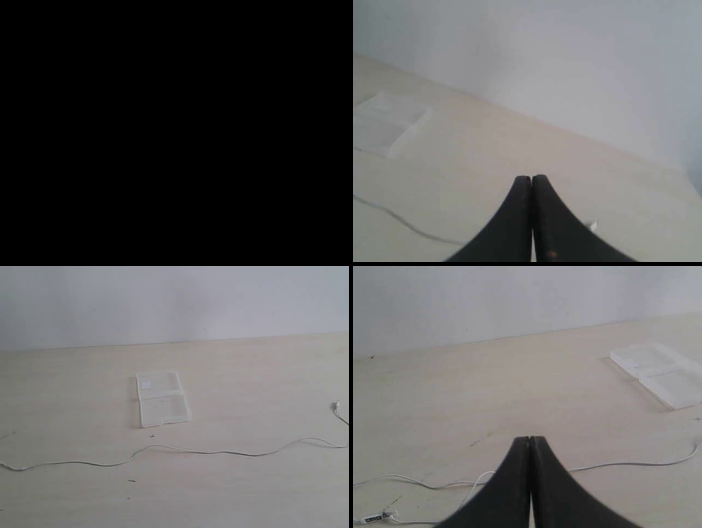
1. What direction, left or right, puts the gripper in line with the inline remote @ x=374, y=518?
Left
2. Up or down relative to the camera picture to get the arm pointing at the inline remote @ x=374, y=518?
Down
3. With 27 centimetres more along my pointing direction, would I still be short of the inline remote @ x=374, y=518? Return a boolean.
False
